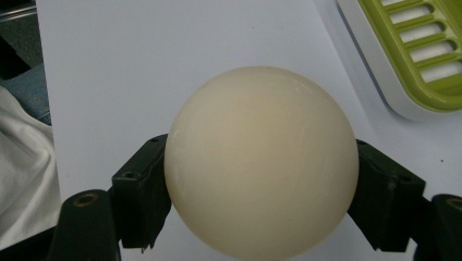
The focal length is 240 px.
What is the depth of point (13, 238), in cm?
22.0
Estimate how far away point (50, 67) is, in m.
0.194
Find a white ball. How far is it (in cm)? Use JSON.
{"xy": [262, 149], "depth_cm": 6.7}
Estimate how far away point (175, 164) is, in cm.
7.3
